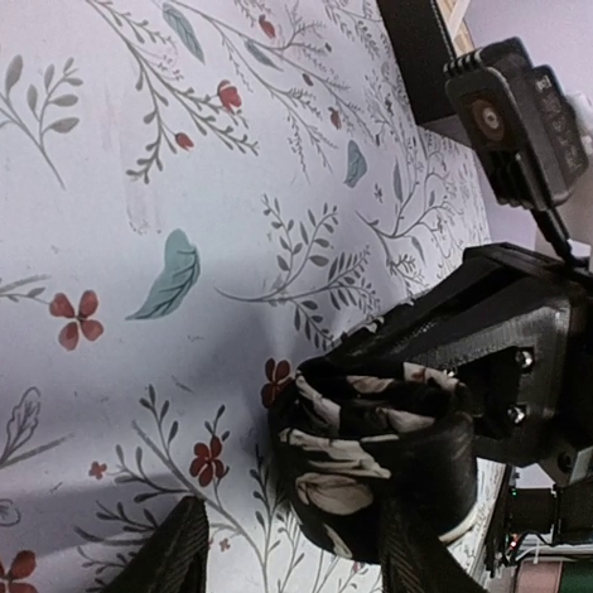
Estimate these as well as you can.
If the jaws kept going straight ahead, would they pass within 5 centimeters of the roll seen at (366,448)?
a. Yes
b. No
a.
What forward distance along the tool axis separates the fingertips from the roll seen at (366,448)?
5 millimeters
